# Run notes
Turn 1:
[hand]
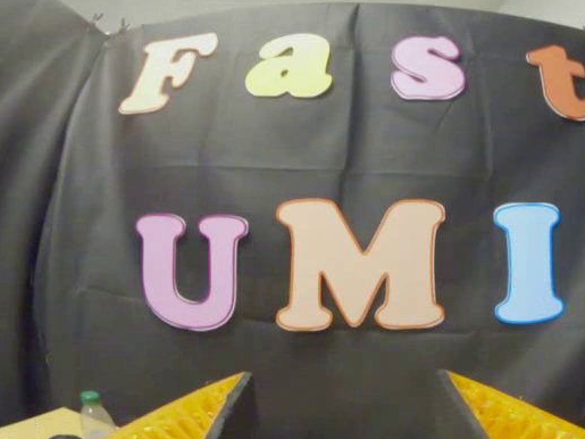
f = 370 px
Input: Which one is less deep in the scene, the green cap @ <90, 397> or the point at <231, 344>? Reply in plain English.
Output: It looks like the green cap @ <90, 397> is nearer.
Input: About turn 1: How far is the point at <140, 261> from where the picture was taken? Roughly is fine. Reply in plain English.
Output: 83 cm, roughly.
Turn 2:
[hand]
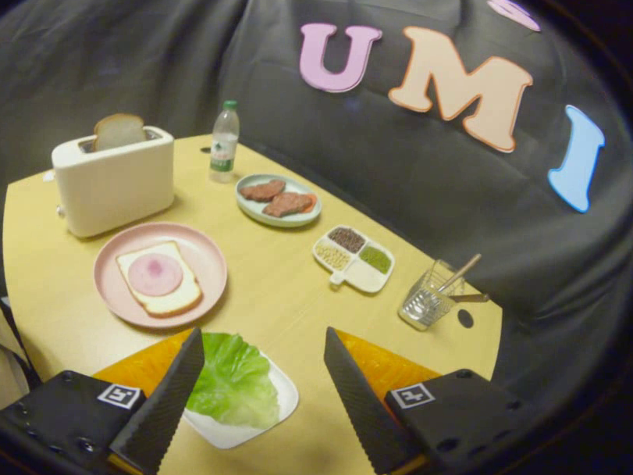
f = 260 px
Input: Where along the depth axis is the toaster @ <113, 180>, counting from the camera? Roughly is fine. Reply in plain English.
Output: Its depth is about 30 cm.
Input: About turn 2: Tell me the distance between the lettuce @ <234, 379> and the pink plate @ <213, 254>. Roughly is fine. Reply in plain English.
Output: It's about 23 cm.
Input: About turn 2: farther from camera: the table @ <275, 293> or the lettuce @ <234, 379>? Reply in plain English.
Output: The farther one is the table.
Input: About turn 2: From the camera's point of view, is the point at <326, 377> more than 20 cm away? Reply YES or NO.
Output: YES
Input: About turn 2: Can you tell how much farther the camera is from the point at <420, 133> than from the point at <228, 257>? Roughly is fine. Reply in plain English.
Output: That's about 13 cm.
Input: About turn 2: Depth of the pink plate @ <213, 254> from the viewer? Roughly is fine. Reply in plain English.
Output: Depth: 38 cm.
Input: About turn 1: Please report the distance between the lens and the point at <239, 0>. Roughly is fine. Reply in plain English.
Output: I'd estimate 177 cm.
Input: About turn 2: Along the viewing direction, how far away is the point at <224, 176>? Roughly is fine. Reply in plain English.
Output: The camera is 59 cm from the point at <224, 176>.
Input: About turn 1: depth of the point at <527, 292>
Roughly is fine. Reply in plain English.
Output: About 64 cm from the camera.
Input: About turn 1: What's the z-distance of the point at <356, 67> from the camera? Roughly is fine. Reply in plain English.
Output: Approximately 82 cm.
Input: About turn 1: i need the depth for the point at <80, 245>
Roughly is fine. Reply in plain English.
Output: 87 cm, roughly.
